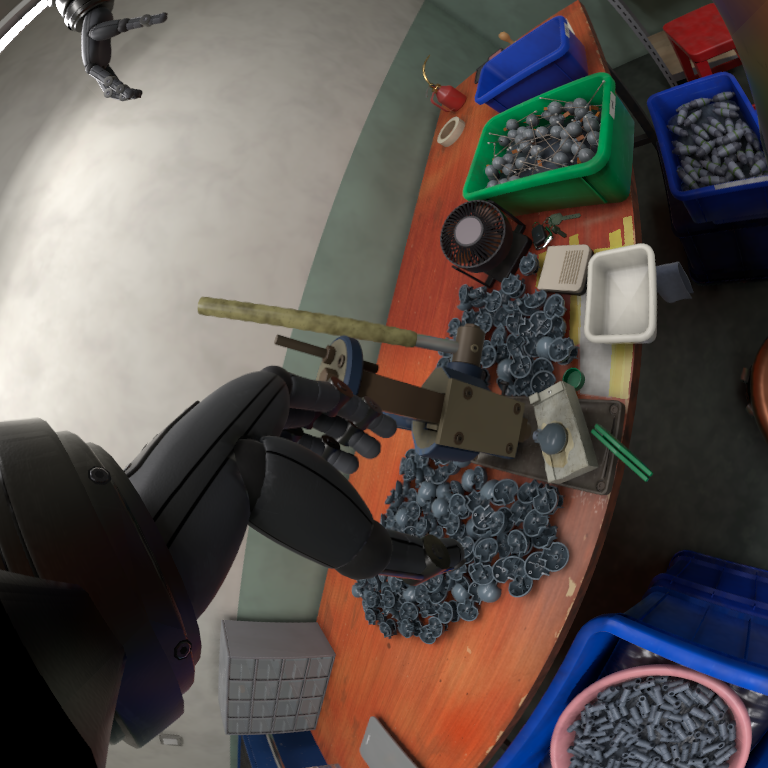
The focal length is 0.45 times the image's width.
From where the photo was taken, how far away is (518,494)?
440 mm

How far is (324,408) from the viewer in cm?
14.5

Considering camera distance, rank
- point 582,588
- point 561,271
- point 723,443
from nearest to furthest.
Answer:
point 582,588, point 561,271, point 723,443

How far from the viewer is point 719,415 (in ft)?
2.216

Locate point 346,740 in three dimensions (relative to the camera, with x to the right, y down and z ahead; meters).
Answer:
(-0.102, 0.967, 0.585)

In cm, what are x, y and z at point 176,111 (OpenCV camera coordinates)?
(-59.2, -77.7, 65.1)

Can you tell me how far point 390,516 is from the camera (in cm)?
67.6

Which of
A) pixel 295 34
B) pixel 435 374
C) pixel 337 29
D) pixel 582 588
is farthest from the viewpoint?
pixel 337 29

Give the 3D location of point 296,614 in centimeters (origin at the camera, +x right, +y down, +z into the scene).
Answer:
(-26.9, 71.0, 88.8)

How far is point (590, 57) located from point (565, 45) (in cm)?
13.3

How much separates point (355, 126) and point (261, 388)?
116.7 cm

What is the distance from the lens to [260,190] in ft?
2.622

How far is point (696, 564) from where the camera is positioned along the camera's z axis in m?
0.574

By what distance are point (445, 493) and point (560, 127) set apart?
0.651 m

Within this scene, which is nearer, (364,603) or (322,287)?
(364,603)

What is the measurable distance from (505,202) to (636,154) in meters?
1.203

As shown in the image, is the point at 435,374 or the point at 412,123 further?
the point at 412,123

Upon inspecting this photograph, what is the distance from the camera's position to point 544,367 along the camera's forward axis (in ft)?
1.514

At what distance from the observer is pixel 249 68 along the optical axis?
2.383 ft

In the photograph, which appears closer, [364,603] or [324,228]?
[364,603]

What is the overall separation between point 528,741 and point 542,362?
673mm

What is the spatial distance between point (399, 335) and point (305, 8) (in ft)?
5.031

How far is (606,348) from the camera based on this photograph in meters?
0.389
